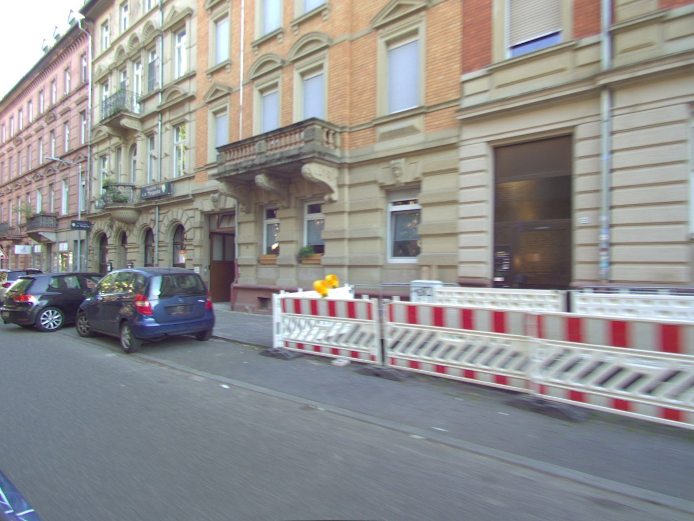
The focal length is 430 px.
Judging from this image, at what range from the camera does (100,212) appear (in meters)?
21.6

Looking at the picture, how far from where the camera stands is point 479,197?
928 centimetres

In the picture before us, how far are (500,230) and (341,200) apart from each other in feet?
13.9

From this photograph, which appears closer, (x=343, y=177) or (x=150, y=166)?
(x=343, y=177)

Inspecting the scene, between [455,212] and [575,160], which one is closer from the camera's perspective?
[575,160]

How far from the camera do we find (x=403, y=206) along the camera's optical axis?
1094 cm

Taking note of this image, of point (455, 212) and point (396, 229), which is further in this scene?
point (396, 229)

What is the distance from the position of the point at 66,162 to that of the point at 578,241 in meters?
28.7

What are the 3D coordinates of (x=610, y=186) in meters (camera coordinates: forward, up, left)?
(7.74, 1.26, -4.61)

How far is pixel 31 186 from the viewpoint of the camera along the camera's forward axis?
102ft

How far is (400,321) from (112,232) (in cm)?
2001

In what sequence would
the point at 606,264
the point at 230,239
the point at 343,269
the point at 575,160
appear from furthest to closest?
the point at 230,239, the point at 343,269, the point at 575,160, the point at 606,264

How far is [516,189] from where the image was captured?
9.22 meters

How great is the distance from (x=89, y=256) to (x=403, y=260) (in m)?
19.9

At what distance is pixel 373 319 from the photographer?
6.38m

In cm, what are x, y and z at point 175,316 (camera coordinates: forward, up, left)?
(829, -106, 333)

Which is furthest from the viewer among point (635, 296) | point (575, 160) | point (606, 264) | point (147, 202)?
point (147, 202)

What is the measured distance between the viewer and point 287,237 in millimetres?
12820

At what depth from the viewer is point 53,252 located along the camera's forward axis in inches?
1082

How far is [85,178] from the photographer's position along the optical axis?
24061mm

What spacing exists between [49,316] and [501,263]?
35.9 ft

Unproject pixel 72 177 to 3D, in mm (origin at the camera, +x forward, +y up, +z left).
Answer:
(25517, 4834, 16514)

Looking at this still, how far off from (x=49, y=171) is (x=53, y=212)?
2.89 metres
